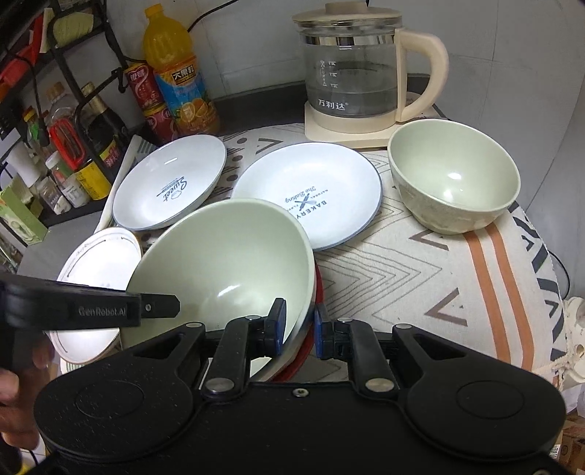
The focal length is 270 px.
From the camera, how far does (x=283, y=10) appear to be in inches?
13.31

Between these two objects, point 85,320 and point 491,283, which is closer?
point 85,320

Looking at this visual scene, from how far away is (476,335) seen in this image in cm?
20.4

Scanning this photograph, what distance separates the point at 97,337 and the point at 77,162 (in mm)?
291

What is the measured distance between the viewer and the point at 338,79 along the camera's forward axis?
29.3 centimetres

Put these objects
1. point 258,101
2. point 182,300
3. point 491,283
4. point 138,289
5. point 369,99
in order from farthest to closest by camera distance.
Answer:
point 258,101 → point 369,99 → point 491,283 → point 182,300 → point 138,289

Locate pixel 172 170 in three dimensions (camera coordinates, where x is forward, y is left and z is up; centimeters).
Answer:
(40.5, 21.4, 11.7)

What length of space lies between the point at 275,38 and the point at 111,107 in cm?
35.3

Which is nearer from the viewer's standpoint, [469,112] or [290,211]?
[290,211]

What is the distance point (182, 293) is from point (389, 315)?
17.8 centimetres

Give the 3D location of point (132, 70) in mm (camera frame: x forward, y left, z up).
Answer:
(341, 300, 303)

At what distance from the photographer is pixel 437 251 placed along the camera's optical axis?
0.847 feet

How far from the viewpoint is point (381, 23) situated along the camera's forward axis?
0.229m

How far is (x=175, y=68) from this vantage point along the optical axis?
1.100 ft

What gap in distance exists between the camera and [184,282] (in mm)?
195

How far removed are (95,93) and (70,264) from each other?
276 millimetres

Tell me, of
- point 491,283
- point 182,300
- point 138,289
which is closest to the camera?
point 138,289

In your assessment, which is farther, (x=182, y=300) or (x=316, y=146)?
(x=316, y=146)

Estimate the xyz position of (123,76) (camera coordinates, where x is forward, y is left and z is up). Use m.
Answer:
(0.356, 0.331, 0.306)

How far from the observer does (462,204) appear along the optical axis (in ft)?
0.946

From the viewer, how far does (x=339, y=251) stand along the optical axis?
0.279 metres

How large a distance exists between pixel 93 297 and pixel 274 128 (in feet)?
1.314

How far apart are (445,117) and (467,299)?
0.347 m
